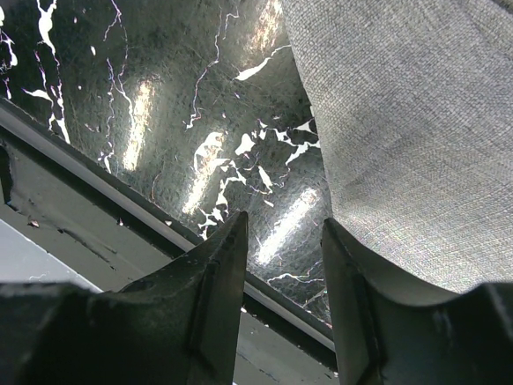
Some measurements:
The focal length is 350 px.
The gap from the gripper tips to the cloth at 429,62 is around 8 centimeters.
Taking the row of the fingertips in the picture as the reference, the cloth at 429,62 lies above it.
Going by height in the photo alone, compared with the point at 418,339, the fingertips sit higher.
